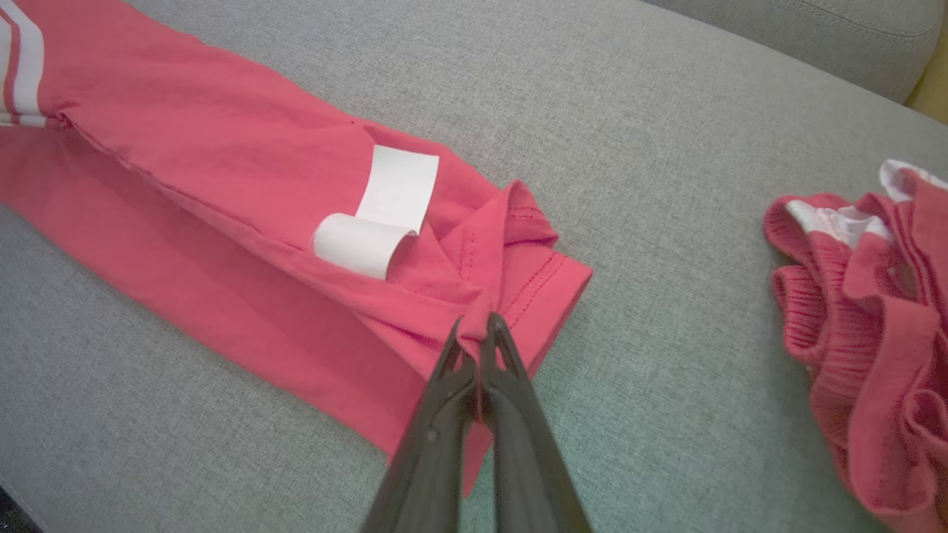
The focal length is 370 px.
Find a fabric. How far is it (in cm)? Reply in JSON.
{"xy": [489, 259], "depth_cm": 13.5}
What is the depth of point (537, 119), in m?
0.201
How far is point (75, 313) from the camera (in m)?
0.175
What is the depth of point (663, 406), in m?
0.151
